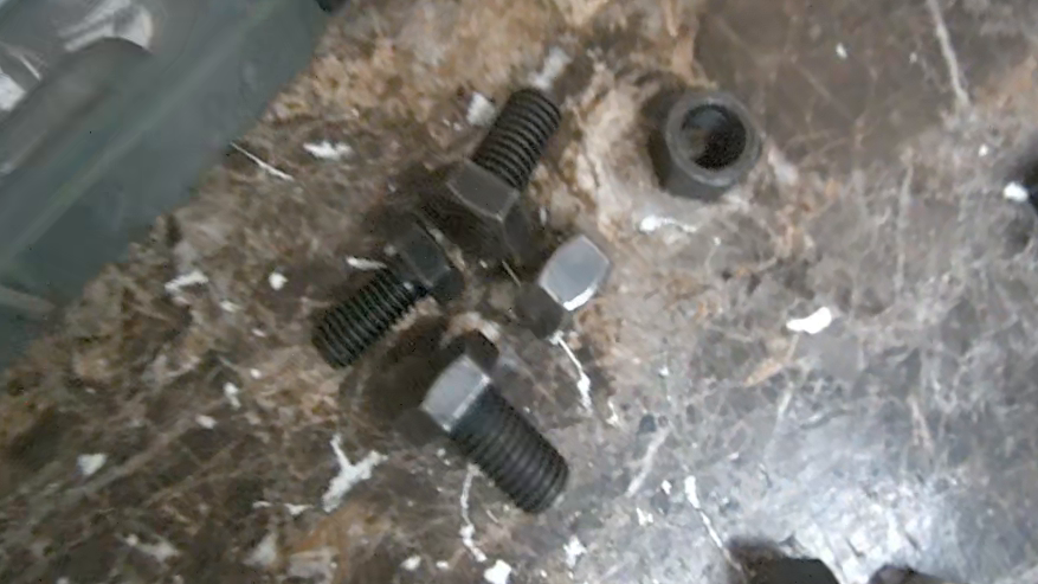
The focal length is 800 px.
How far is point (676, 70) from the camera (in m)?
0.188
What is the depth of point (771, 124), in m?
0.186
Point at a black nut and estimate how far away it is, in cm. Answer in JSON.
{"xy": [704, 133], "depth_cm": 18.2}
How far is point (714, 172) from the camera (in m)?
0.171
